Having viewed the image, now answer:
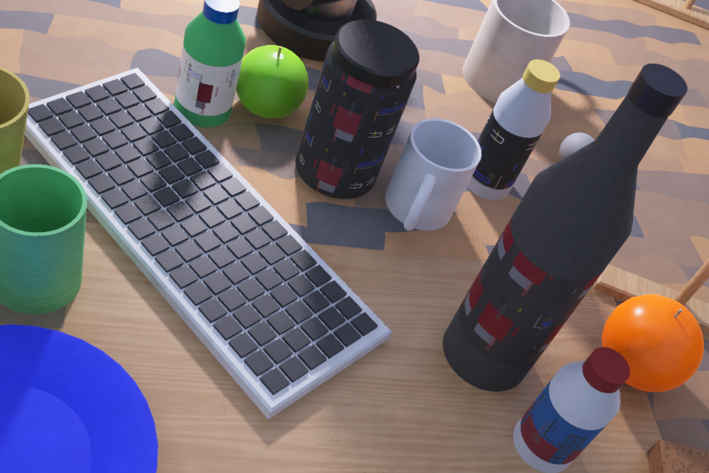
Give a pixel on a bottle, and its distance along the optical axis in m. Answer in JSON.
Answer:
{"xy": [514, 130], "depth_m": 0.833}

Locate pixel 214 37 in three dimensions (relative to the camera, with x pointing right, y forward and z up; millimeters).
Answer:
(-121, 793, 172)

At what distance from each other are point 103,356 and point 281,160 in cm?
27.8

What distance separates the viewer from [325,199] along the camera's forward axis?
0.841 metres

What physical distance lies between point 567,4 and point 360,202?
0.501m

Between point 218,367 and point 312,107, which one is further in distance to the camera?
point 312,107

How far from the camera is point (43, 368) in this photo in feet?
2.127

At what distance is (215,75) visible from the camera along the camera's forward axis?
2.672 feet

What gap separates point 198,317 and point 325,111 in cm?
20.7

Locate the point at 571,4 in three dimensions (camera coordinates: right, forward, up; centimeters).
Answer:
(27.8, 117.9, 29.7)

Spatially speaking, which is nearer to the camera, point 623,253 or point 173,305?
point 173,305

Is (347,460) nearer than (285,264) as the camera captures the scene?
Yes

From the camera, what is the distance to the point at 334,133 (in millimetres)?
784

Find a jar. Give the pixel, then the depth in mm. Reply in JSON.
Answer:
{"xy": [357, 108], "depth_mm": 758}

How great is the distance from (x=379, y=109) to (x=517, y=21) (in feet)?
1.093

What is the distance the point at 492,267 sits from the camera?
681mm

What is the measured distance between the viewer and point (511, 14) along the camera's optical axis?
101.2cm

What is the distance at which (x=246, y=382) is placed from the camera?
2.231 ft

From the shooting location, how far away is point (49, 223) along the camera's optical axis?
70.3 centimetres
